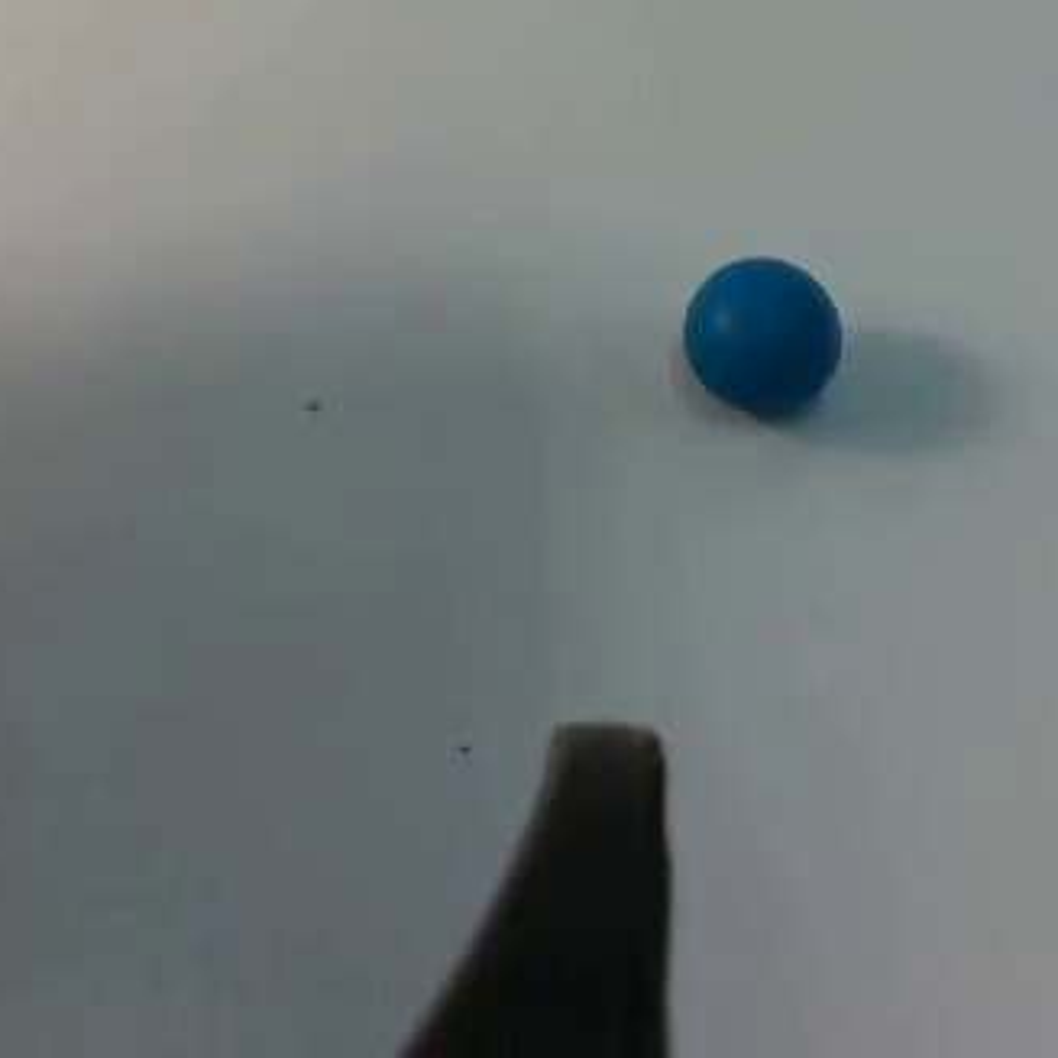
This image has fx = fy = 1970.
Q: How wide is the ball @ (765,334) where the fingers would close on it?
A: around 4.3 cm
